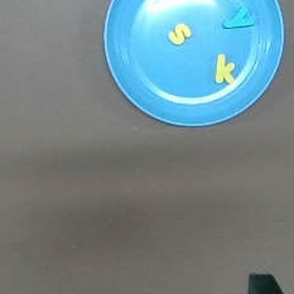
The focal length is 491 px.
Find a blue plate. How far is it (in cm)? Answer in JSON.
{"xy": [145, 63], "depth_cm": 55.5}
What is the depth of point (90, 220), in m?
0.585
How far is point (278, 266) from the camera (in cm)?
59.2
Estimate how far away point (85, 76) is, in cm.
56.5
